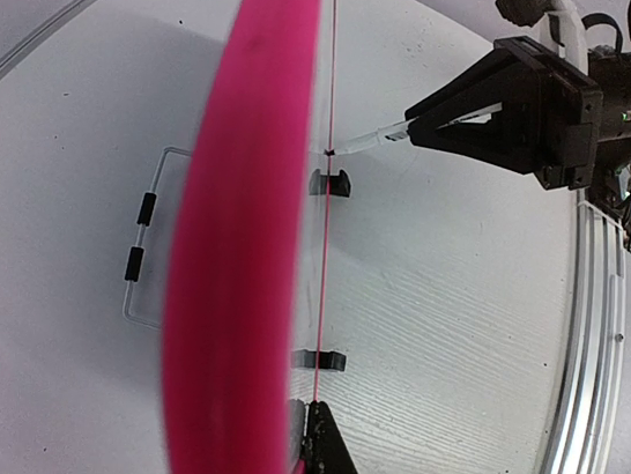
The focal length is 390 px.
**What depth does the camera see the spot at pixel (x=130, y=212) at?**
around 12.1 in

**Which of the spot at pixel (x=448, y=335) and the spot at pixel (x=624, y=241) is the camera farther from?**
the spot at pixel (x=624, y=241)

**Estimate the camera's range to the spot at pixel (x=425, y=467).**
around 11.0 in

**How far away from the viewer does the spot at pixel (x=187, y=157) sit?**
around 13.4 in

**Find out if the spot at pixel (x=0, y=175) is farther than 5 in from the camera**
yep

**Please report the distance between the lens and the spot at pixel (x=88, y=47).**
around 14.4 in

